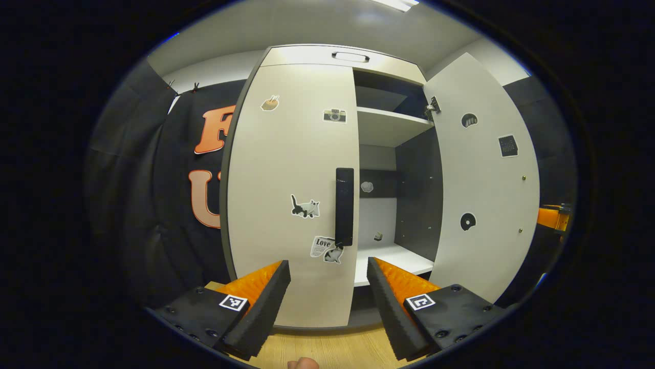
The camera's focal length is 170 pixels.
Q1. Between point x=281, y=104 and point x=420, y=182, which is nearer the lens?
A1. point x=281, y=104

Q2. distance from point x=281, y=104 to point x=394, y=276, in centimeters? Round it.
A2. 39

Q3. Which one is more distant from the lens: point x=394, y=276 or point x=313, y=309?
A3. point x=313, y=309

